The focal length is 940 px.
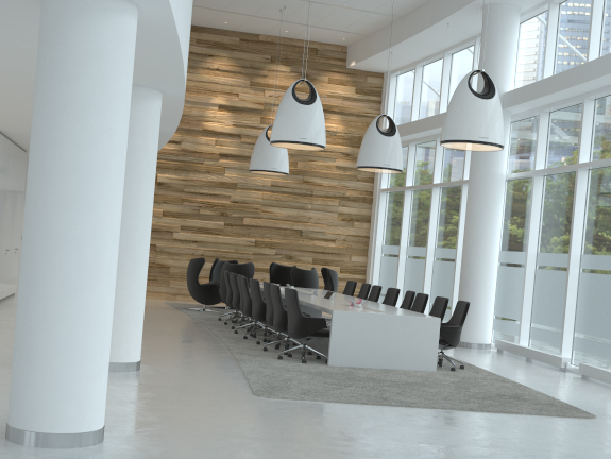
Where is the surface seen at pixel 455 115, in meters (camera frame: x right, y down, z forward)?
(2.00, -1.52, 12.60)

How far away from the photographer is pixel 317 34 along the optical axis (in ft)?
75.2

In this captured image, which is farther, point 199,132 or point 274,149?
point 199,132

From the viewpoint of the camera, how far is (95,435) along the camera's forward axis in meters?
6.56

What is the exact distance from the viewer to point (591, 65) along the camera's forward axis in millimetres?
13619

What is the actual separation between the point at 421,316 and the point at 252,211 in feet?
36.9

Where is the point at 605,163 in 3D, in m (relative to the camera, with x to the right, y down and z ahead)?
(4.38, -0.97, 13.70)

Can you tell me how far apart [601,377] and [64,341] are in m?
8.57

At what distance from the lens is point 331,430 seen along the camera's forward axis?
7.81 meters

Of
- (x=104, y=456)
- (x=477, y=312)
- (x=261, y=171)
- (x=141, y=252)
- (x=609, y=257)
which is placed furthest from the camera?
(x=261, y=171)

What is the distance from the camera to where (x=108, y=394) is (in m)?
8.71

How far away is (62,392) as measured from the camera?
21.0 feet

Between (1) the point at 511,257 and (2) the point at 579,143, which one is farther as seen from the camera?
(1) the point at 511,257

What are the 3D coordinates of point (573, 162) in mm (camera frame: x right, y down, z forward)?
(4312, -1085, 15101)

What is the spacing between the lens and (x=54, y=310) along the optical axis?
21.0 ft

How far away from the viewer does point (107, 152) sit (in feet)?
21.4

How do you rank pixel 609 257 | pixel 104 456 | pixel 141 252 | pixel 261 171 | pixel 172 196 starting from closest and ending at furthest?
1. pixel 104 456
2. pixel 141 252
3. pixel 609 257
4. pixel 261 171
5. pixel 172 196

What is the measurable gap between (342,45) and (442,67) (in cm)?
380

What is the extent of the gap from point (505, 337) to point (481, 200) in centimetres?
255

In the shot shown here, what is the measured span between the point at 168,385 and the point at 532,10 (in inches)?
417

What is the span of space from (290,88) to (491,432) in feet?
25.3

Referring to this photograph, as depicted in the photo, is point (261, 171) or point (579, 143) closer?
point (579, 143)

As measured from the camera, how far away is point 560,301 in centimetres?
1505
